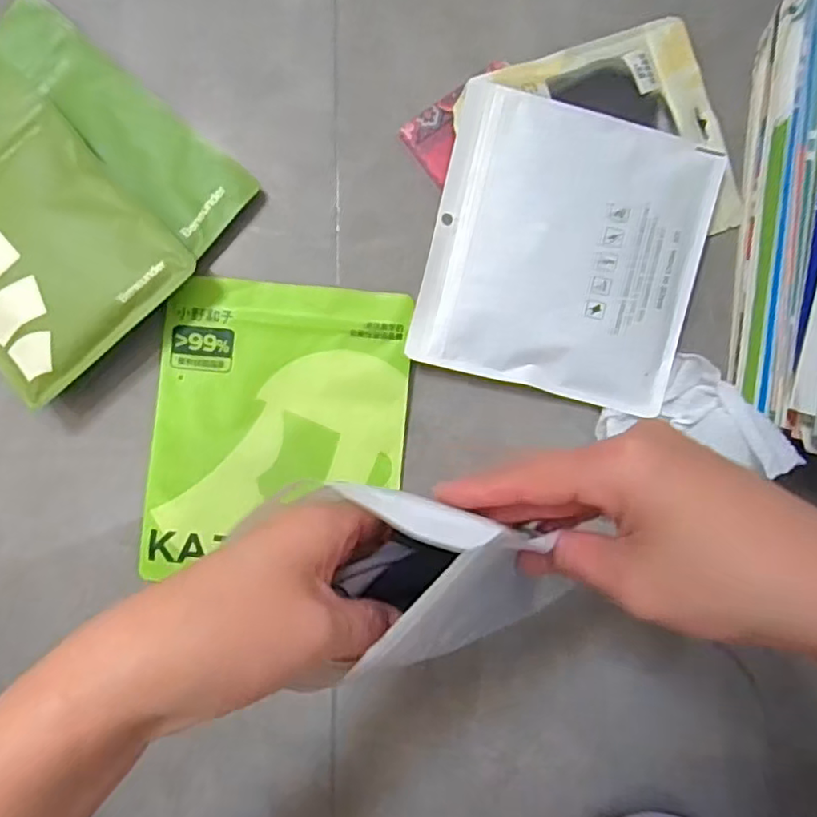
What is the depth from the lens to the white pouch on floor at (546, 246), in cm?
41.0
